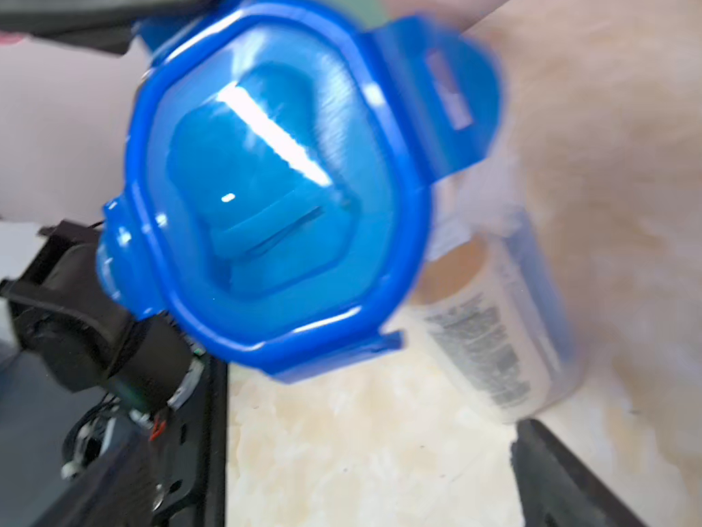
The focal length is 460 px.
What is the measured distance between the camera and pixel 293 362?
0.110 meters

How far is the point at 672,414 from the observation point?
0.218m

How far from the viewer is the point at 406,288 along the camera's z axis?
9.9cm

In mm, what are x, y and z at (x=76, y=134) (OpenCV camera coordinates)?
(-362, -158, 572)

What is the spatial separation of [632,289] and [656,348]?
3.4 cm

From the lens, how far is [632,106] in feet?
1.080

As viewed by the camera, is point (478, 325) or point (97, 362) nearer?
point (478, 325)

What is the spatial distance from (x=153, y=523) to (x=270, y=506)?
9.3 cm

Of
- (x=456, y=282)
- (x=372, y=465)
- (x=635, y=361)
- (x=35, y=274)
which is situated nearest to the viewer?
(x=456, y=282)

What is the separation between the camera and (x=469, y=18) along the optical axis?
57.8cm

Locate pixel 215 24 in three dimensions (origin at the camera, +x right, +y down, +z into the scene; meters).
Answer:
(-0.032, -0.053, 0.101)

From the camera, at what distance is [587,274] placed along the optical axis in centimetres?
27.4

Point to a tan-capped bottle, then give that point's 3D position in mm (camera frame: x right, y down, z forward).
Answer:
[496,321], at (59, 20, 197)

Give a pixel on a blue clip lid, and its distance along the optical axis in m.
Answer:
(276,179), 0.104 m

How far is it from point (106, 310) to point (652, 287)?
32.4 cm

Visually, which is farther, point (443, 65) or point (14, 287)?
point (14, 287)

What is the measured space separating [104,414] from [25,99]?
384 mm

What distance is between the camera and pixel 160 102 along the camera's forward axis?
4.32 inches

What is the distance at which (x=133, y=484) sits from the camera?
0.087 m
